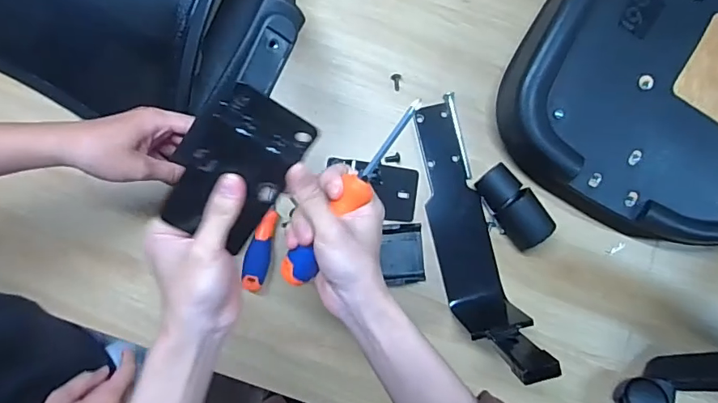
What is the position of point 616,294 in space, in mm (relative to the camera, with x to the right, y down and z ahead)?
(361, 131, 666)

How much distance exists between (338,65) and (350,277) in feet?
1.299

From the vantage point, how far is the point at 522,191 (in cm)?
61.9

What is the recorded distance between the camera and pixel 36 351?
54.0cm

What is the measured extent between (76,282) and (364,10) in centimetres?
53.8

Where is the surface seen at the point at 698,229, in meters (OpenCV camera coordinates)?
(0.435, 0.036, 0.607)

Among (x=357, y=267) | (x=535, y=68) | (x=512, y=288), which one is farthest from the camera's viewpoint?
(x=512, y=288)

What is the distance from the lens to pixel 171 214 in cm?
36.7

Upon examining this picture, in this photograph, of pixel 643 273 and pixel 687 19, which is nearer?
pixel 687 19

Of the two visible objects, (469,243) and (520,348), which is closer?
(520,348)

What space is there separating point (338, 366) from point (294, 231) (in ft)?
0.981

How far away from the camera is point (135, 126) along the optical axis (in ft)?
1.552

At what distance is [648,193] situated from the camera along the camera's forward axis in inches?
23.85

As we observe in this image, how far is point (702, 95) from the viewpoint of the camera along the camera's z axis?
23.69 inches

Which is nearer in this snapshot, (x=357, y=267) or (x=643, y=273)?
(x=357, y=267)

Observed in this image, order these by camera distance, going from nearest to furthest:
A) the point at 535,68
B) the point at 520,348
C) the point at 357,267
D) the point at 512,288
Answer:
the point at 357,267
the point at 520,348
the point at 535,68
the point at 512,288

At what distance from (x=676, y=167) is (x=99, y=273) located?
0.764 metres

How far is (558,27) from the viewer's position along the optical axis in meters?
0.569

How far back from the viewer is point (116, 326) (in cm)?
65.9

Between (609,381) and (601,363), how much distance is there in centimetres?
2.7

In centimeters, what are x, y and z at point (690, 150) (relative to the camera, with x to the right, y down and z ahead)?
(42.7, -6.5, 61.2)

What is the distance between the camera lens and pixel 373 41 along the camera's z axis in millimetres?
674

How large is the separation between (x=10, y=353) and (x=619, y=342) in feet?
2.416
